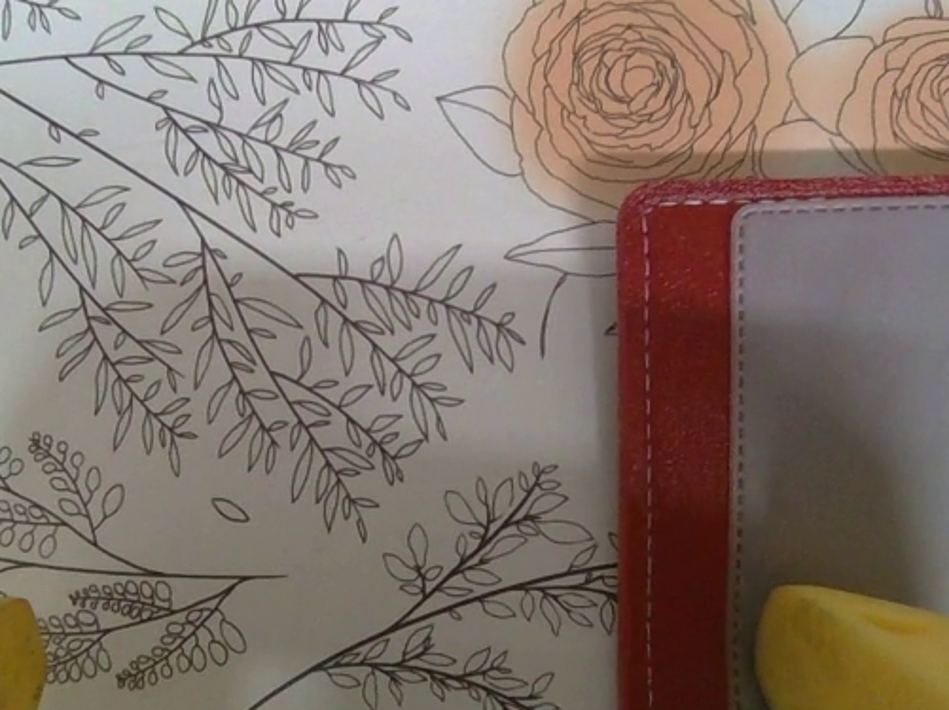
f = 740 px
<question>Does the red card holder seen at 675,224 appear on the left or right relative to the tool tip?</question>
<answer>Right.</answer>
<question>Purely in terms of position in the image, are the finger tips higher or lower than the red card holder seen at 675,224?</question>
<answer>Lower.</answer>
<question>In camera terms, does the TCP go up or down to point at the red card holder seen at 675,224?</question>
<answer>Up.</answer>
